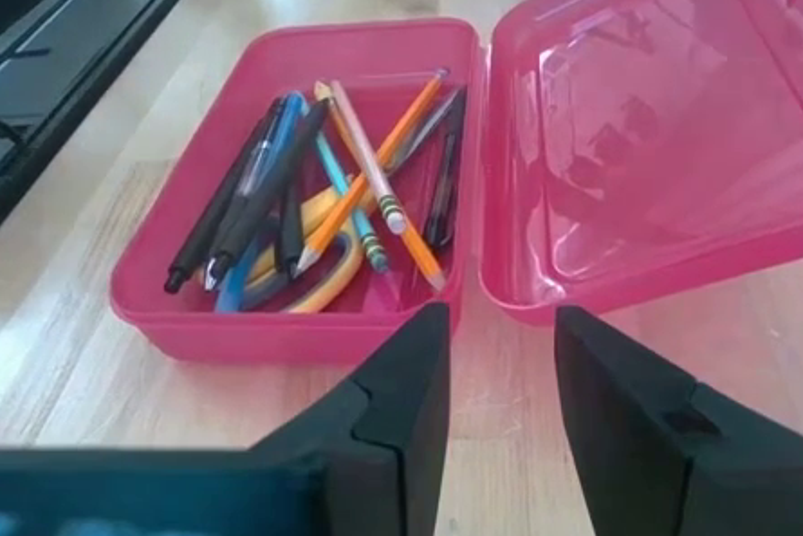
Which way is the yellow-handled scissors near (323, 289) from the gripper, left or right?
left

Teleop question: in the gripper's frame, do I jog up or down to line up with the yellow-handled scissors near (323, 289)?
down

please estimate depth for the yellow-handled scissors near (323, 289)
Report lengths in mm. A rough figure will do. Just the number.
243

